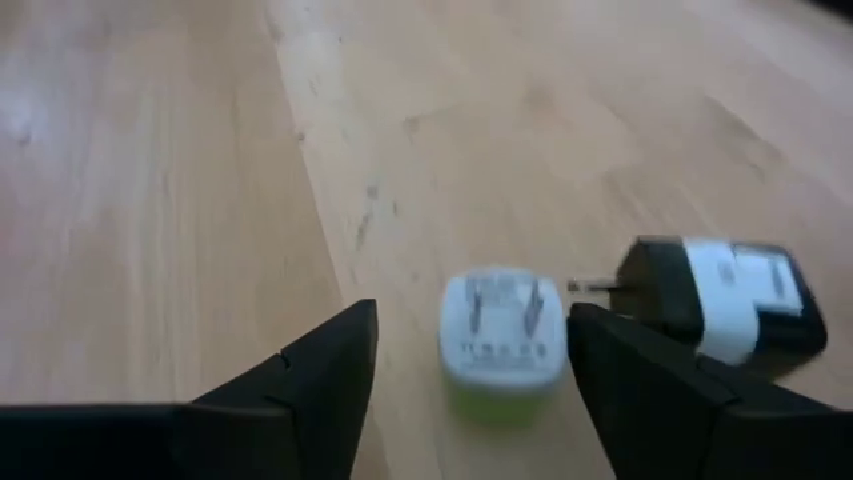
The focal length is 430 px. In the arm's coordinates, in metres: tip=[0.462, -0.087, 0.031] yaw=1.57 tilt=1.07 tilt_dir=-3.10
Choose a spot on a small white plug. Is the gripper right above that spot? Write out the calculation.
Small white plug: pixel (497, 343)
Spot straight below the gripper: (470, 315)
Error right in the picture ≈ 0.005 m
Error up in the picture ≈ -0.013 m
Picture right, in the arm's axes = (cos(yaw), sin(yaw)) = (cos(1.57), sin(1.57)) = (0.001, 1.000)
Picture up, in the arm's axes = (-sin(yaw), cos(yaw)) = (-1.000, 0.001)
Move = error right × picture right + error up × picture up = 0.005 × (0.001, 1.000) + (-0.013) × (-1.000, 0.001) = (0.013, 0.005) m
Target = tip + move = (0.462, -0.087) + (0.013, 0.005) = (0.475, -0.082) m
Distance to move = √(0.013² + 0.005²) = 0.014 m
Lined up (within 0.02 m)? 0.014 < 0.02, so yes
